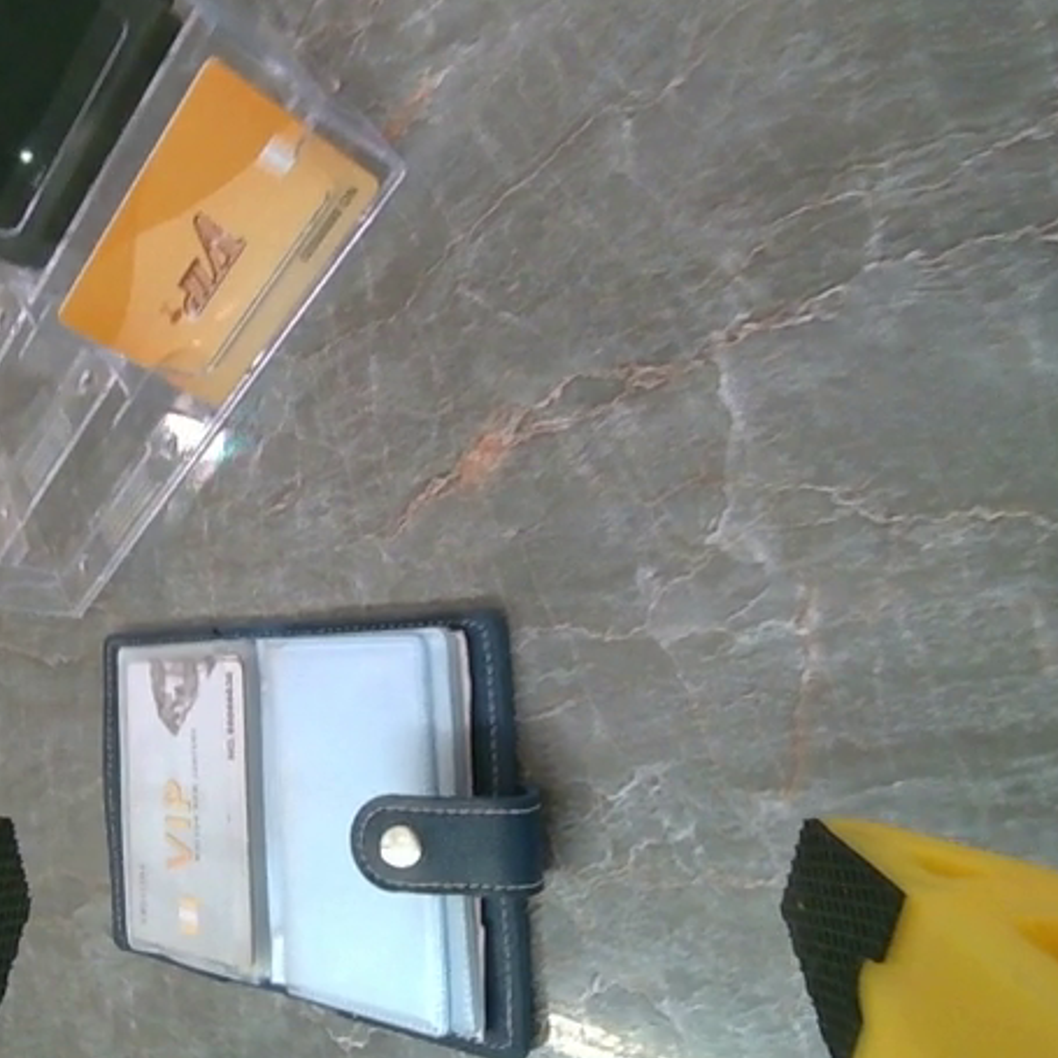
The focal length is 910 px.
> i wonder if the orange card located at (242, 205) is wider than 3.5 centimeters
yep
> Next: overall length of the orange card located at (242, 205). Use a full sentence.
In the real world, the longest dimension of the orange card located at (242, 205) is about 8.4 centimeters.
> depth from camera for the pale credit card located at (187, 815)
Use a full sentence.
The pale credit card located at (187, 815) is at a depth of 27.3 centimeters.
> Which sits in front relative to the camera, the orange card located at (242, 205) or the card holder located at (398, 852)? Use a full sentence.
Of the orange card located at (242, 205) and the card holder located at (398, 852), the one in front from the camera's view is the card holder.
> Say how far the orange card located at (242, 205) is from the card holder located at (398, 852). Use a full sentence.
The orange card located at (242, 205) and the card holder located at (398, 852) sit about 17.1 centimeters from each other.
